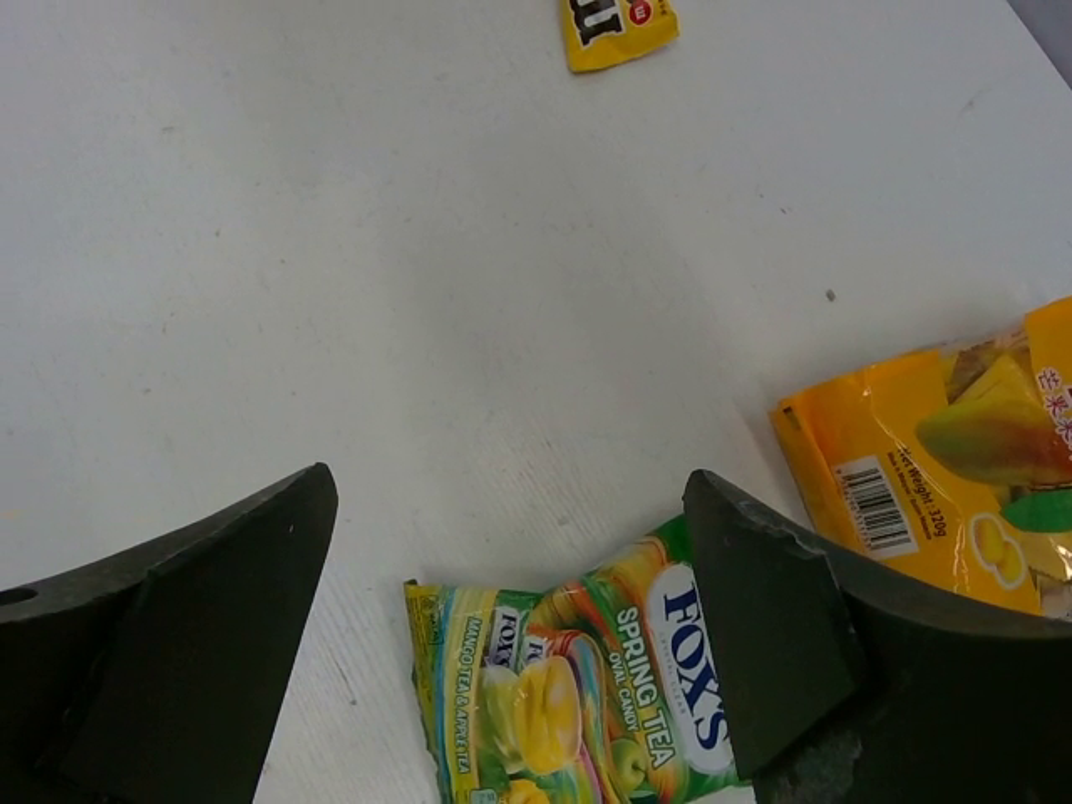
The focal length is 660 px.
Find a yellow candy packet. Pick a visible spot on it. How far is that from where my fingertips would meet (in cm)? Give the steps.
Where the fingertips would meet: at (508, 485), depth ≈ 14.9 cm
Yellow candy packet: at (608, 32), depth ≈ 37.0 cm
Ahead = object depth - fingertip depth = 37.0 - 14.9 = 22.1 cm
Right of the fingertips ≈ 4.7 cm
Down from the fingertips ≈ -23.2 cm
Distance = √(ahead² + right² + down²) = √(22.1² + 4.7² + (-23.2)²) = 32.4 cm
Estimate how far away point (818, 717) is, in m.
0.08
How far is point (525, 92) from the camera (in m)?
0.37
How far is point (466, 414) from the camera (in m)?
0.34
